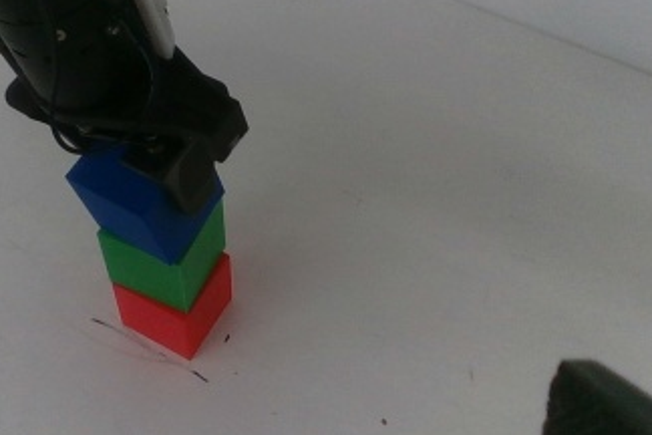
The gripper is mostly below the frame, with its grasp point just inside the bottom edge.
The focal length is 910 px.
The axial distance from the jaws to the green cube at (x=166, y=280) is 33.1 cm.
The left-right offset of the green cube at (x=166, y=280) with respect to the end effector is 3.5 cm left.
